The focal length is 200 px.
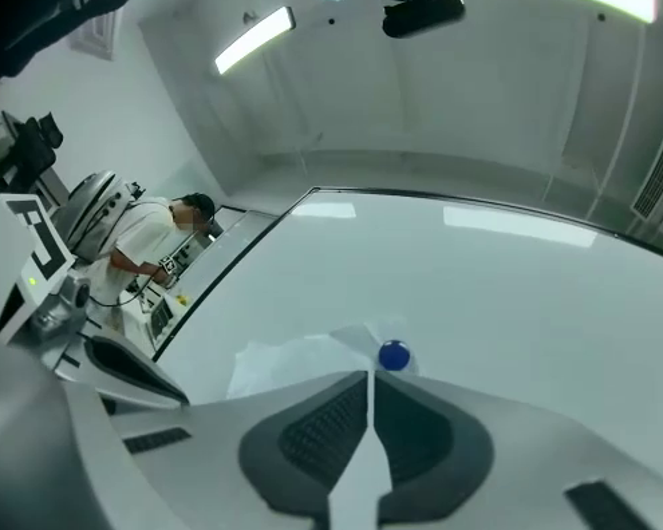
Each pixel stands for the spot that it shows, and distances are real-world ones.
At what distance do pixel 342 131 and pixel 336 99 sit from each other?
33.1 centimetres

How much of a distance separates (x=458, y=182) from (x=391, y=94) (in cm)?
101.2

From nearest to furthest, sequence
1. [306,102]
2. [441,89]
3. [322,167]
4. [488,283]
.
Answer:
[488,283] < [441,89] < [306,102] < [322,167]

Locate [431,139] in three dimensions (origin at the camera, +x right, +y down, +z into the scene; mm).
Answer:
(842, -1119, 1468)

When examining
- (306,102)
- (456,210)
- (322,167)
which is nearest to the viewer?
(456,210)

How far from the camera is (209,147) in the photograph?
75.84 inches

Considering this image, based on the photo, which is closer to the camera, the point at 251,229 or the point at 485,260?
the point at 485,260

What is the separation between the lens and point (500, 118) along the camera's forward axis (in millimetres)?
997

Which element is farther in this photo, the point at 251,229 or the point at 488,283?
the point at 251,229

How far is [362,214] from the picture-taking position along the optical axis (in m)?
0.325

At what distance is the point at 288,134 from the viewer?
2272 mm

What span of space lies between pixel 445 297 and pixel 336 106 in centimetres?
216.3

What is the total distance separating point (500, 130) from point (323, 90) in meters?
1.608

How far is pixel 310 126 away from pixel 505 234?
2411mm

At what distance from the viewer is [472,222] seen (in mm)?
240

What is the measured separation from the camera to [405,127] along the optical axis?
1518mm

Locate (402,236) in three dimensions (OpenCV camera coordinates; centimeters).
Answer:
(9.8, -4.1, 26.8)

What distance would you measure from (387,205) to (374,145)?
187.6 cm

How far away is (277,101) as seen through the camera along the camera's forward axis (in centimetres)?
190.7

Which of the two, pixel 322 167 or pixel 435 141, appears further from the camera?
pixel 322 167

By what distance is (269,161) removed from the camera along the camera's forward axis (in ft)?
8.896

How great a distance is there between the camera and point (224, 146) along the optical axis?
82.68 inches

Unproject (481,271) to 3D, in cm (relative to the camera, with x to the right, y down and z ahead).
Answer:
(17.3, 0.7, 19.5)
